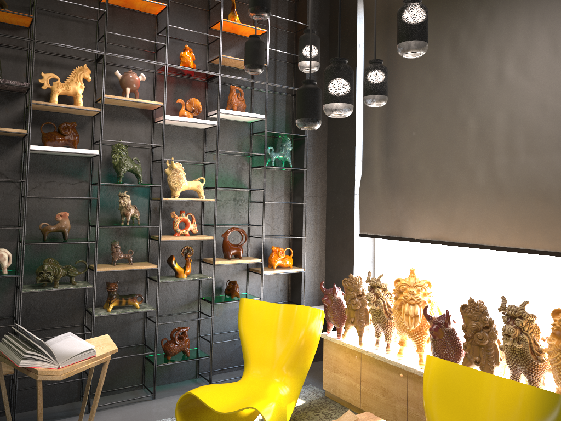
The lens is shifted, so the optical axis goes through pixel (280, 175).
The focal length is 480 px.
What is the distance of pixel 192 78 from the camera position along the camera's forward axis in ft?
14.7

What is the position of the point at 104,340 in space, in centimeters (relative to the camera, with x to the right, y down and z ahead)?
(-124, 117, 343)

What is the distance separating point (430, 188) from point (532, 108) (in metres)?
0.99

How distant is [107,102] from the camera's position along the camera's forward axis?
13.1ft

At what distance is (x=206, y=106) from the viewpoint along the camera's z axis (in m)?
4.54

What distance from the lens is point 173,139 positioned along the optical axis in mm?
4357

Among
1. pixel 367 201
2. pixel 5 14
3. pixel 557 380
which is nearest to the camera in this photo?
pixel 557 380

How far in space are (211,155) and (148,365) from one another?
1.93m

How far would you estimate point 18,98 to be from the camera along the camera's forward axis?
3.68m

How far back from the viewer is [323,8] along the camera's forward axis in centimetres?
515

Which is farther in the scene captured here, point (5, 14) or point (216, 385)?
point (5, 14)

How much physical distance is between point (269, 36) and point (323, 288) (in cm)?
240

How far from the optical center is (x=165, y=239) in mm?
4011

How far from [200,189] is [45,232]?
1.27 m

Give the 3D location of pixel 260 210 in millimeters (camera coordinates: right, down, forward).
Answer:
(-200, 353, 4835)

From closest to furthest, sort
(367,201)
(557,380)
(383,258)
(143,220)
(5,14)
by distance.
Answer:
(557,380) < (5,14) < (143,220) < (367,201) < (383,258)

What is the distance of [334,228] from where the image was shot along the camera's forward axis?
4.94 meters

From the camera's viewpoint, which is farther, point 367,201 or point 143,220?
point 367,201

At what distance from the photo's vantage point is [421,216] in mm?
4000

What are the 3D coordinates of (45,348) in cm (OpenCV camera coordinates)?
(-148, 109, 305)

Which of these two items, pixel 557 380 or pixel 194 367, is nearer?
pixel 557 380

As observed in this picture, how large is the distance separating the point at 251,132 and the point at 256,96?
1.24 feet

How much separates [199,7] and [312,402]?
360 centimetres
